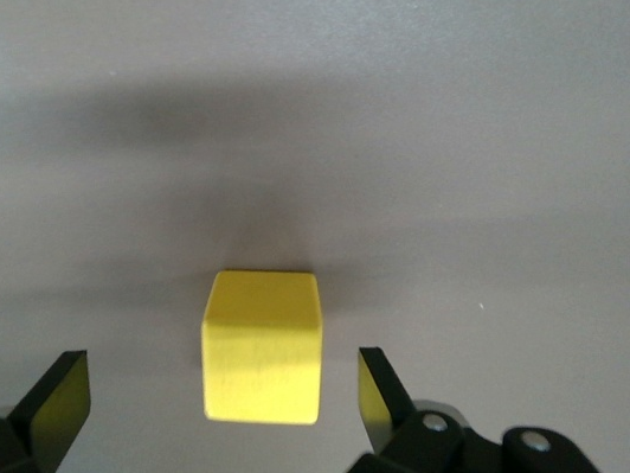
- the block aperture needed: 50 millimeters
